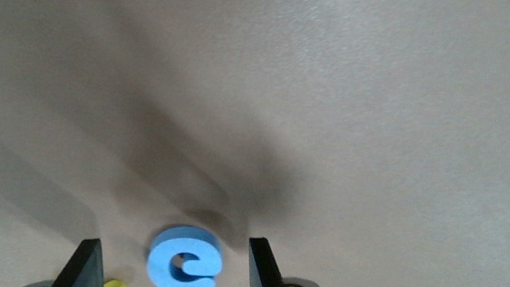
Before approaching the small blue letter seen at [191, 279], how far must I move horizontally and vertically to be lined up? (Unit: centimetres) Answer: The offset is 0.7cm to the right and 0.9cm down.
